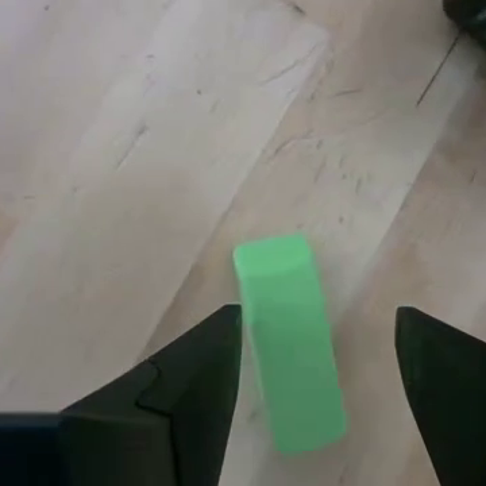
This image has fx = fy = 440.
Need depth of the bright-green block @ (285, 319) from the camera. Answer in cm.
12.3 cm
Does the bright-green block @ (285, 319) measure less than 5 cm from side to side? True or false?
true
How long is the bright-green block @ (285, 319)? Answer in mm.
61 mm
